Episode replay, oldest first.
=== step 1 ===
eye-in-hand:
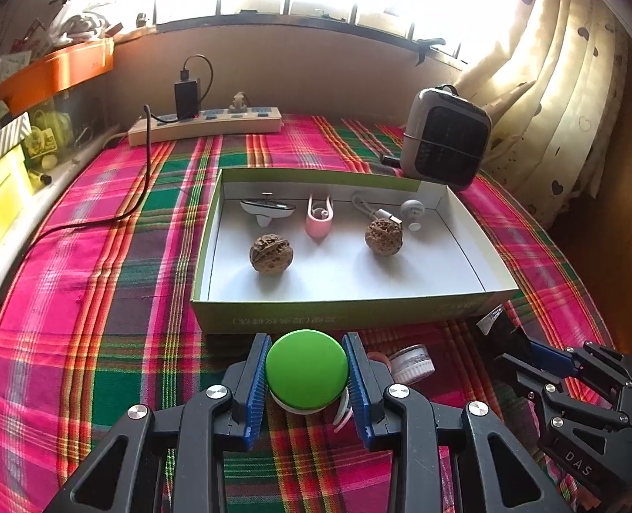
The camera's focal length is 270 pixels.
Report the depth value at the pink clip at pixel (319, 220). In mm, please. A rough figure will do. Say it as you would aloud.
Two hundred fifteen millimetres

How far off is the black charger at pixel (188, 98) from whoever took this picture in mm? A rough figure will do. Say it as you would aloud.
Three hundred thirty-two millimetres

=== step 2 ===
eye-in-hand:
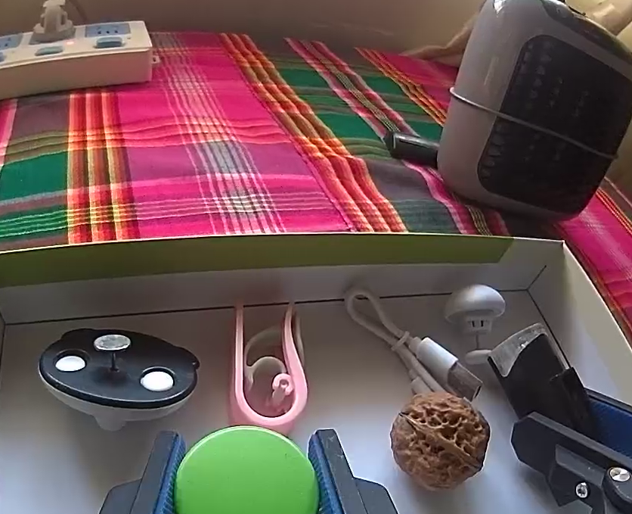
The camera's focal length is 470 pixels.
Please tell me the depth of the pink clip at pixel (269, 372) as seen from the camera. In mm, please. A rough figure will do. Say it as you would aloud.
One hundred thirty-five millimetres

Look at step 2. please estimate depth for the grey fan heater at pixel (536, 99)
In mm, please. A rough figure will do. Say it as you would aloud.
Two hundred nineteen millimetres

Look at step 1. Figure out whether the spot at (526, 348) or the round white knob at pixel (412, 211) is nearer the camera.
The spot at (526, 348)

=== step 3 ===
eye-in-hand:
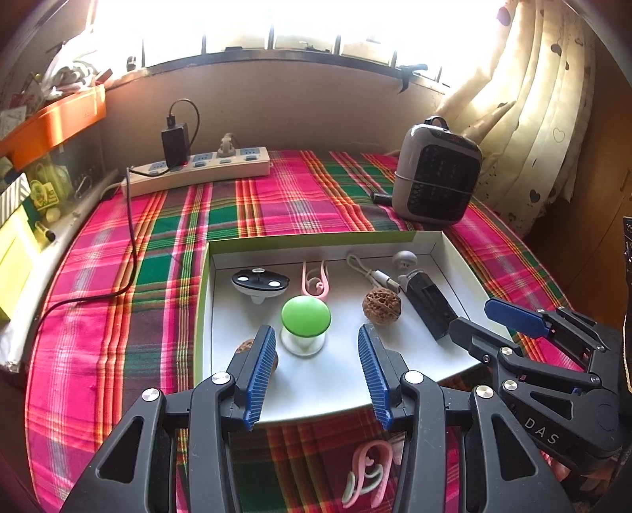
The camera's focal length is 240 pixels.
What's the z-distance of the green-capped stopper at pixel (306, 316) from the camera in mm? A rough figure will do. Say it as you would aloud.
One hundred fifty-seven millimetres

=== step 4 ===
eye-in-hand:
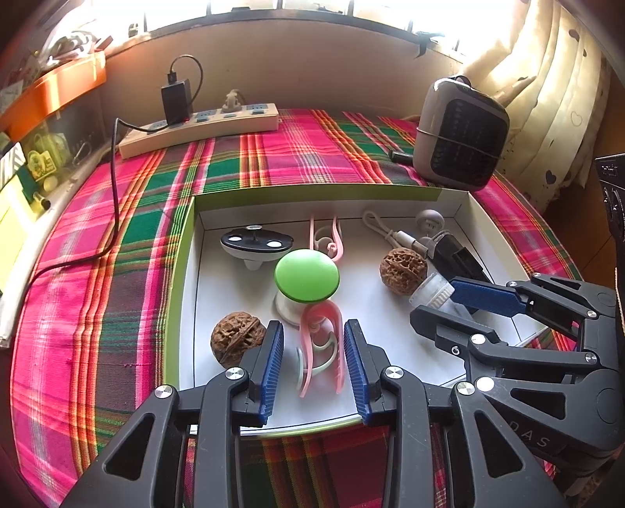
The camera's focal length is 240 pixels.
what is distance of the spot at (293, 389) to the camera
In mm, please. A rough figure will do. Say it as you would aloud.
One hundred fourteen millimetres

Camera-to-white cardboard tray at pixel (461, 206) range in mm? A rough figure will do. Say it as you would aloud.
Two hundred two millimetres

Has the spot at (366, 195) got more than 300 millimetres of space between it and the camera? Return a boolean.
False

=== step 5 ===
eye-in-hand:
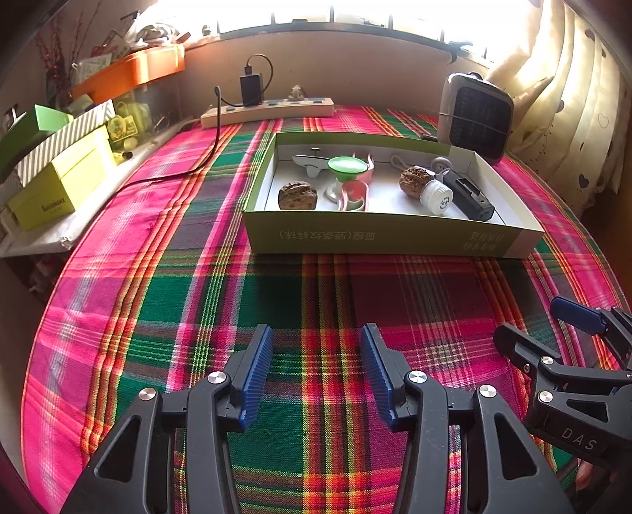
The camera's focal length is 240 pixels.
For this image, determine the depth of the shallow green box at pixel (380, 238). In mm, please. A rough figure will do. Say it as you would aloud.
One hundred fifty-two millimetres

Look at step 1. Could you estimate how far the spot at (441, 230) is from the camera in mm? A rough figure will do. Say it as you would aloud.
Two hundred sixty-six millimetres

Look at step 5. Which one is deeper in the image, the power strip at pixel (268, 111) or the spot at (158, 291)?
The power strip at pixel (268, 111)

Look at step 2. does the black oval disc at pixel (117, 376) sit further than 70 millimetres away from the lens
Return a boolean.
True

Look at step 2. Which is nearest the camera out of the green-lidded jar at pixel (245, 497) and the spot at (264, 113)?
The green-lidded jar at pixel (245, 497)

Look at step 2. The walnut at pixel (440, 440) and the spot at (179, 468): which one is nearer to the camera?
The spot at (179, 468)

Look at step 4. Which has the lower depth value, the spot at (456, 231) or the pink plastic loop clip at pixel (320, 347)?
The pink plastic loop clip at pixel (320, 347)

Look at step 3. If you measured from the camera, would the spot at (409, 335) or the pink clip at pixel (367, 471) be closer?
The pink clip at pixel (367, 471)

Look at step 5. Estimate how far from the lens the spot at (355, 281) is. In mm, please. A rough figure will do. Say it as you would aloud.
One hundred fifty millimetres

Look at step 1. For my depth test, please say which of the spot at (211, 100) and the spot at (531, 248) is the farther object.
The spot at (211, 100)

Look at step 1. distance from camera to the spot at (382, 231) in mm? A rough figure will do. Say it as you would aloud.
Two hundred eight millimetres

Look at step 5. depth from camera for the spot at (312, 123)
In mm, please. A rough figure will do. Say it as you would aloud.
Three hundred fifty-two millimetres

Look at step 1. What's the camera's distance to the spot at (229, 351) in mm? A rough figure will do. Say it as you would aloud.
One hundred forty-eight millimetres

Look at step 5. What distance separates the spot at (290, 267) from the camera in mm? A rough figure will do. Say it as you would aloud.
One hundred fifty-seven millimetres

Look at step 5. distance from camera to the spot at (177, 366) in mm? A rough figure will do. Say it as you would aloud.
One hundred thirteen millimetres

